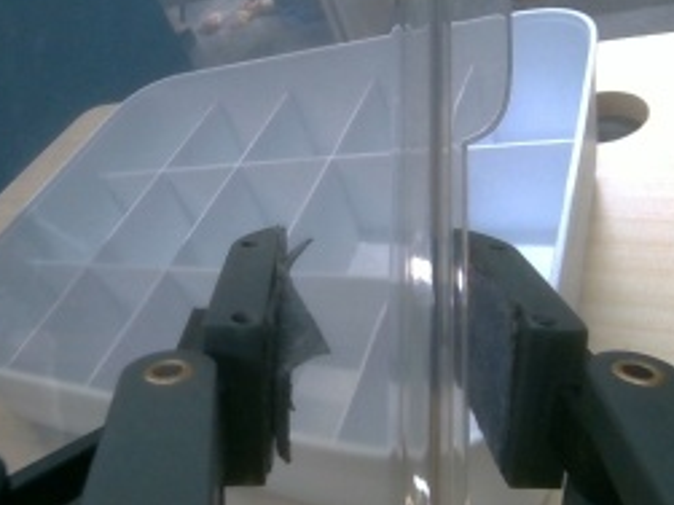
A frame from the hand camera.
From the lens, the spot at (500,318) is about 80 mm away.
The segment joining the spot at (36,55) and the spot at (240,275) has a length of 187 mm.
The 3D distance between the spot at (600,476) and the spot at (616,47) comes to 367 mm.
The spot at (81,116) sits 226 mm from the camera.
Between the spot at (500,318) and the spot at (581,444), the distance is 18 mm.
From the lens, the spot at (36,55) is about 220 mm away.
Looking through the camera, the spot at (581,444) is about 71 mm away.
